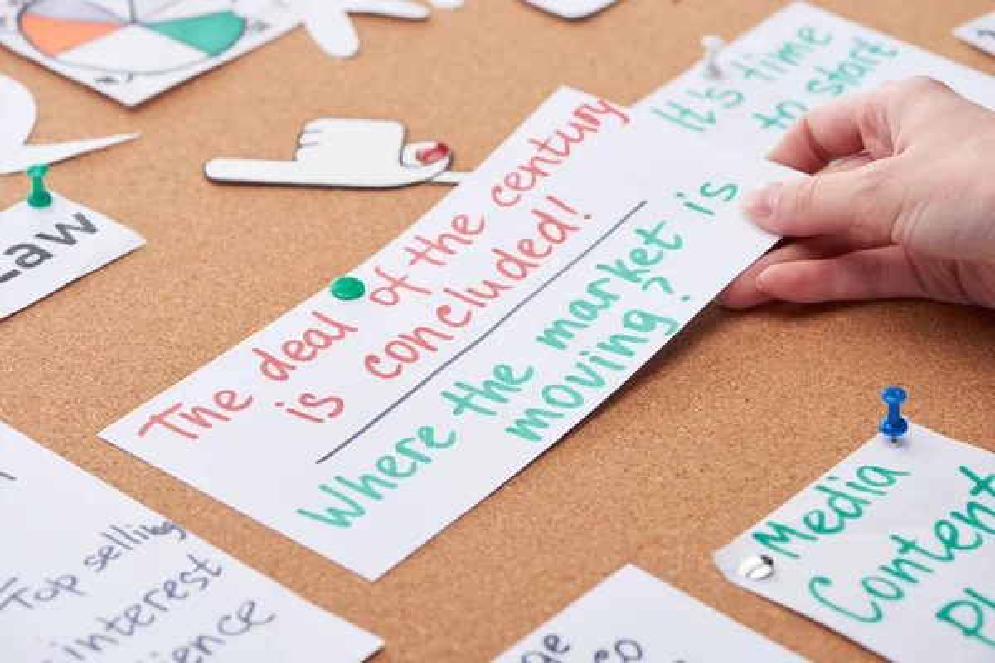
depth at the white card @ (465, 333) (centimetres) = 73.1
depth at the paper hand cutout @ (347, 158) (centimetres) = 82.7
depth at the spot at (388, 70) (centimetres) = 88.8
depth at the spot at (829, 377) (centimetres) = 72.0
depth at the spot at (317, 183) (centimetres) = 81.1
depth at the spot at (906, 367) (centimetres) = 72.4
